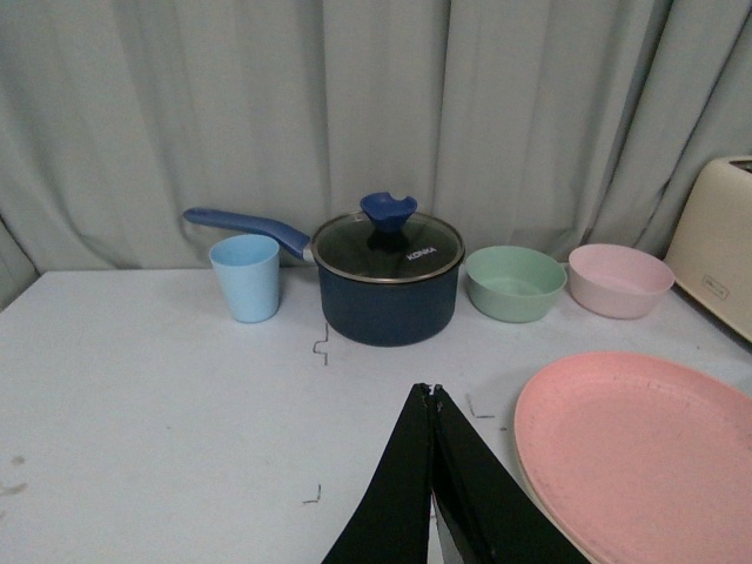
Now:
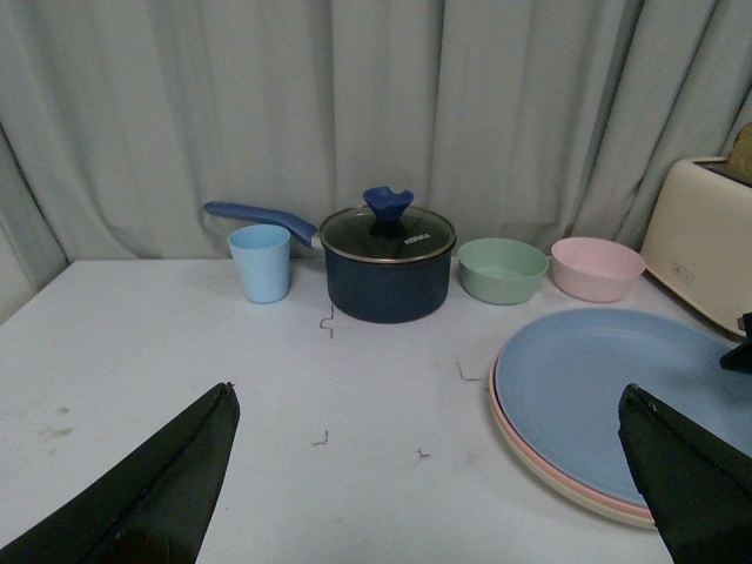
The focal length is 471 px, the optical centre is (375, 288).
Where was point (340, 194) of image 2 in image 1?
[334, 198]
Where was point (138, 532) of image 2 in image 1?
on the gripper
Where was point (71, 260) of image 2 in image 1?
[41, 271]
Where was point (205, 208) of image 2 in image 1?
[184, 216]
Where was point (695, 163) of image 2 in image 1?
[730, 163]
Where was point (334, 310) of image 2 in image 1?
[329, 331]
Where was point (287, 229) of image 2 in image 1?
[275, 240]
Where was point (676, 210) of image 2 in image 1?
[708, 216]
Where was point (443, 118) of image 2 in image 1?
[450, 114]
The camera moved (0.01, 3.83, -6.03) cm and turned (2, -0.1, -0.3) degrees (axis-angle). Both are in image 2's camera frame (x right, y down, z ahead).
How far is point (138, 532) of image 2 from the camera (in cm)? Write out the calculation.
In image 1: it moves with the camera, so can't triangulate
Estimated depth ≈ 6.6 cm
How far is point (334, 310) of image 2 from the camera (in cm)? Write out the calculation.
In image 1: (329, 331)
Lens distortion: small
Corrected for the turn = (329, 331) rotated by (-2, 0.1, 0.3) degrees = (329, 347)
Parallax in y = 347 - 310 = 37 px
Pixels from centre = 347 - 288 = 59 px
Depth = (focal length * move down - pixels from centre * move ahead) / parallax = (471 * 3.83 - 59 * (-6.03)) / 37 = (1803.93 - (-355.77)) / 37 = 2159.7 / 37 = 58.4 cm
